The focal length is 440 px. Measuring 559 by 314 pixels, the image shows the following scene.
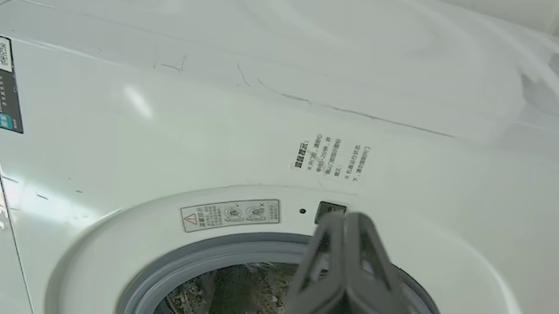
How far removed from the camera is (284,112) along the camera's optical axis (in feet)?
0.92

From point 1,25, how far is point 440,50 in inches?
15.00

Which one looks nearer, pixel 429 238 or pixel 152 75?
pixel 152 75

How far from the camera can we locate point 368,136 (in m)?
0.28

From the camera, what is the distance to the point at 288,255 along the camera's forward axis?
1.217ft

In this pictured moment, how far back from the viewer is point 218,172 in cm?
30.9

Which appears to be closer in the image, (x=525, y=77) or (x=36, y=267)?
(x=36, y=267)

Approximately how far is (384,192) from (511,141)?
0.317 feet

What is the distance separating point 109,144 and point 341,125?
6.07 inches

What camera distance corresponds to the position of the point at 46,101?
297 millimetres

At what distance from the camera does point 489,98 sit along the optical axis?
1.177 feet

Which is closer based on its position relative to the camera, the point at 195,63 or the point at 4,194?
the point at 195,63

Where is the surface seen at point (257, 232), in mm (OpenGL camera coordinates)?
(-19, -63, -367)

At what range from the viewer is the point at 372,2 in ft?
1.89

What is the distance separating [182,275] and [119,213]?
8.7 cm

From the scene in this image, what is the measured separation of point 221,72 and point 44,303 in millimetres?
288

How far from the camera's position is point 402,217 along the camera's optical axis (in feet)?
1.10

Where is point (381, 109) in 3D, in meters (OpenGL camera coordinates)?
(0.068, 0.032, -0.288)

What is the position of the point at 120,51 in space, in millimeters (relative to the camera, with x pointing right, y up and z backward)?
(-93, 62, -280)

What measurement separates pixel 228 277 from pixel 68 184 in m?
0.56

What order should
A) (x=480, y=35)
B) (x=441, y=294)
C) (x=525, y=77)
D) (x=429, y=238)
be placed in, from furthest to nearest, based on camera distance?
(x=480, y=35) > (x=525, y=77) > (x=441, y=294) > (x=429, y=238)

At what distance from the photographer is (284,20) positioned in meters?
0.41

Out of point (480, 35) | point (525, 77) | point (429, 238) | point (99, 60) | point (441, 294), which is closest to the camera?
point (99, 60)
